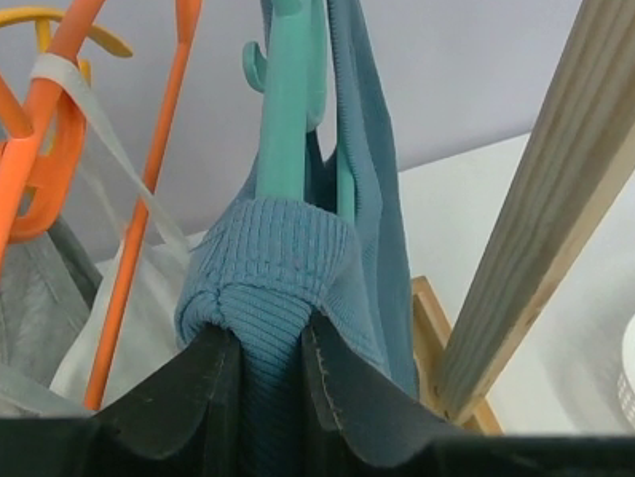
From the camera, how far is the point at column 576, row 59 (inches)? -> approximately 9.9 inches
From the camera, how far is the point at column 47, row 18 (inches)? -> approximately 10.6 inches
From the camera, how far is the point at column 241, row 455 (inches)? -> approximately 4.2 inches
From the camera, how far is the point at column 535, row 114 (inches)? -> approximately 30.9 inches
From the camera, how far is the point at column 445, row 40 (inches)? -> approximately 24.9 inches
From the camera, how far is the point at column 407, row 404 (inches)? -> approximately 3.3 inches
